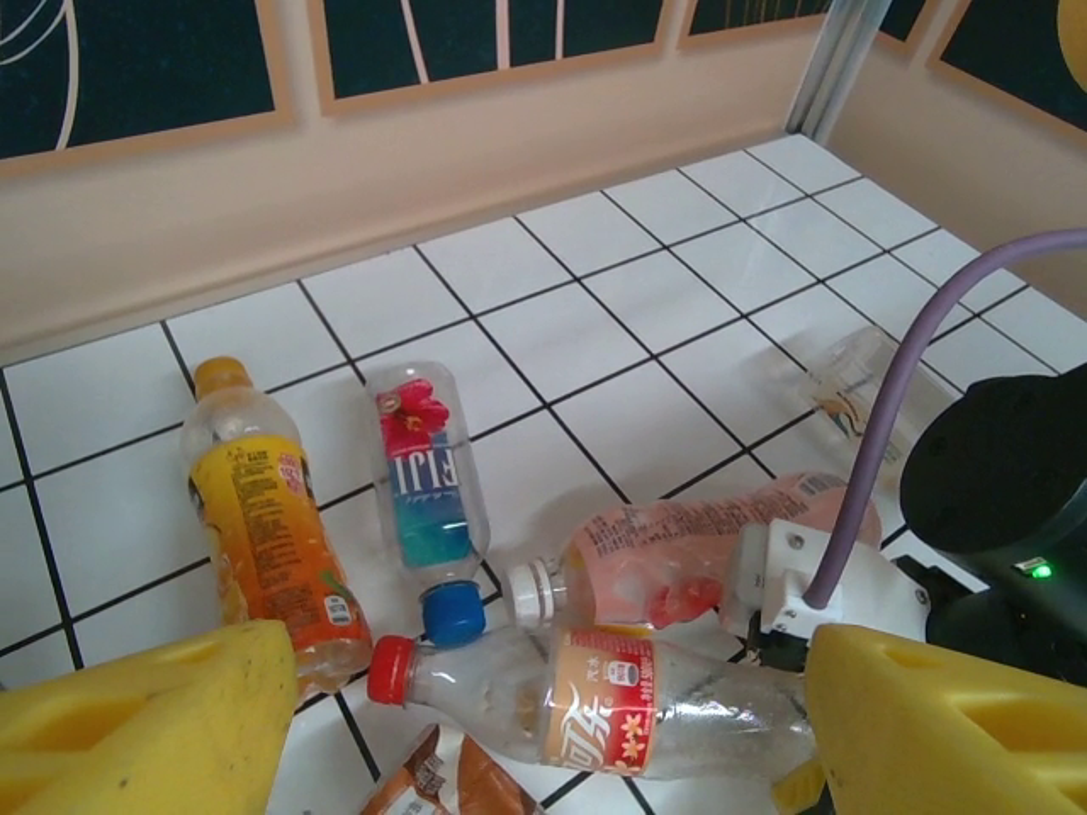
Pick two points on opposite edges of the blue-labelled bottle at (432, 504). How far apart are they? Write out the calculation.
Actual size ≈ 5.6 cm
Opposite edges: (380, 514), (480, 495)
Size in pixels = √((480 - 380)² + (514 - 495)²) = 102 px
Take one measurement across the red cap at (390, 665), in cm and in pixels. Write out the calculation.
Actual size ≈ 3.0 cm
Opposite edges: (382, 703), (396, 637)
Size in pixels = √((396 - 382)² + (703 - 637)²) = 67 px
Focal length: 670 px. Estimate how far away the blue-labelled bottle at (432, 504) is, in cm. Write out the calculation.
Distance from the camera = focal length × actual size / size in pixels = 670 × 5.6 / 102 = 36.8 cm
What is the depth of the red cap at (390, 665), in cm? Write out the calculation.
Distance from the camera = focal length × actual size / size in pixels = 670 × 3.0 / 67 = 30.0 cm
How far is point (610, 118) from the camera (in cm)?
64.6
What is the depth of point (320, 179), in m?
0.518
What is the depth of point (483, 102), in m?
0.553
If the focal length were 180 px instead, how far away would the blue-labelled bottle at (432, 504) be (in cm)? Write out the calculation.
Distance from the camera = focal length × actual size / size in pixels = 180 × 5.6 / 102 = 9.9 cm
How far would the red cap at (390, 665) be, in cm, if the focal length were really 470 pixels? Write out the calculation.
Distance from the camera = focal length × actual size / size in pixels = 470 × 3.0 / 67 = 21.0 cm
